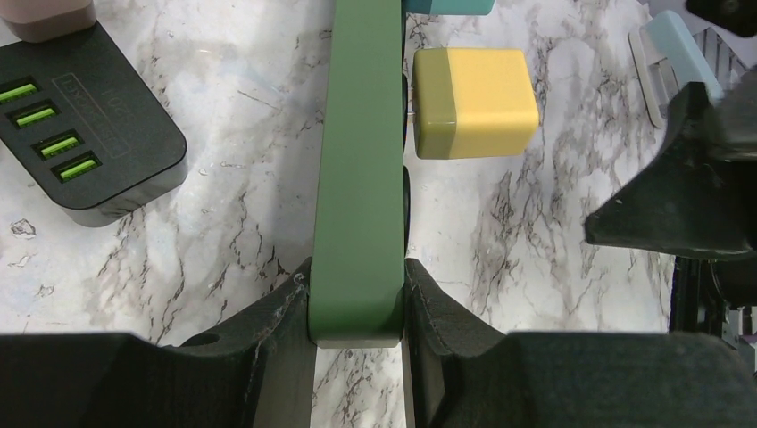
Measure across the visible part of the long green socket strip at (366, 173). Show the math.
Physical size ≈ 2.7 cm
Endpoints: (320, 172), (402, 175)
Size in the image = √((402 - 320)² + (175 - 172)²) = 82 px
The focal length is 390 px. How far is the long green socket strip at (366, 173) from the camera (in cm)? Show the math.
Depth = focal length × physical size / size in the image = 390 × 2.7 / 82 = 12.8 cm
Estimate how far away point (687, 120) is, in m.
0.204
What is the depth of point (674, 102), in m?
0.224
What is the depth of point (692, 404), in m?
0.031
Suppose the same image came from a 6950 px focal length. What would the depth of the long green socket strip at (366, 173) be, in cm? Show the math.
Depth = focal length × physical size / size in the image = 6950 × 2.7 / 82 = 228.8 cm
